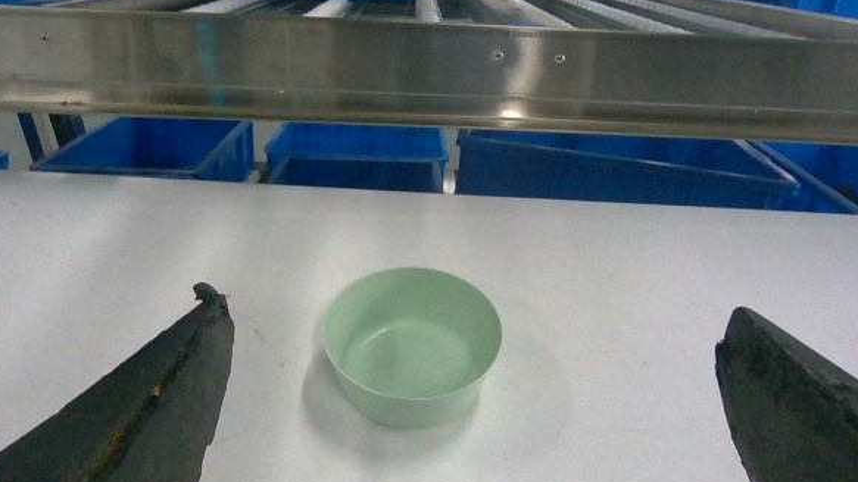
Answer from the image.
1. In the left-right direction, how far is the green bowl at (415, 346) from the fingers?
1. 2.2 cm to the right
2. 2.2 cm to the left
2
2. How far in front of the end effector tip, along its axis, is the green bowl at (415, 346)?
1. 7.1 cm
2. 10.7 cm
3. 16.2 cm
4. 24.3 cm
4
